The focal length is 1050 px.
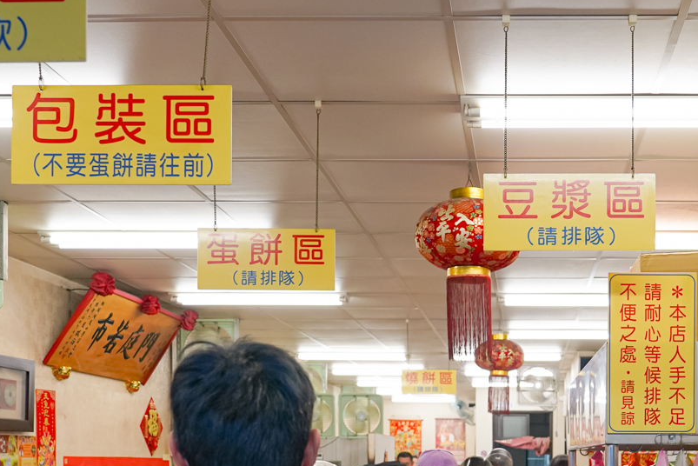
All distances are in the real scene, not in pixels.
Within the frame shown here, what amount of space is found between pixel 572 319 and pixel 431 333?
7.29 feet

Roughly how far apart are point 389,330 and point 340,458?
7.37 ft

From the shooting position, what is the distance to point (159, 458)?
11.0 m

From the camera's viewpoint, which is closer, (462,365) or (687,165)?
(687,165)

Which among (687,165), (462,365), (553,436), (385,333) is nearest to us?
(687,165)

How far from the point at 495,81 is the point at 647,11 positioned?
32.9 inches

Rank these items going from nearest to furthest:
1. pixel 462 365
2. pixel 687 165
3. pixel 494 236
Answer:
pixel 494 236 → pixel 687 165 → pixel 462 365

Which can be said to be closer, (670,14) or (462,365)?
(670,14)

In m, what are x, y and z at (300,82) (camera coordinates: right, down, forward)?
(-0.21, -0.65, 4.62)

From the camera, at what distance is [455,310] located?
4.81m

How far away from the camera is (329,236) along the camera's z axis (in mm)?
5627

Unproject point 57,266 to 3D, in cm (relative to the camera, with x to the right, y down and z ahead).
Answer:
(-238, 28, 864)

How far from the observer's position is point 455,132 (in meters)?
5.25

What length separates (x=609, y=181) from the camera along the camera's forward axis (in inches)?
171

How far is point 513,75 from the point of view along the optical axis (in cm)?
447

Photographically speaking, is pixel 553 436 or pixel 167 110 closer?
pixel 167 110

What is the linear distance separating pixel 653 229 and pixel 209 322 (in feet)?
25.6

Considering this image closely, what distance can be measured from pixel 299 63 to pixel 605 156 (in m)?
2.04

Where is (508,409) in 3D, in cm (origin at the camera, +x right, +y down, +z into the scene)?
(251, 279, 1630)

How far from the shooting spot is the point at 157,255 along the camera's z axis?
27.2 feet

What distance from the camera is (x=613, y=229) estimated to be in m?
4.26

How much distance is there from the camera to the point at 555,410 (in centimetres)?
2117

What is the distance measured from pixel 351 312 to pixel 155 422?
2.42 m
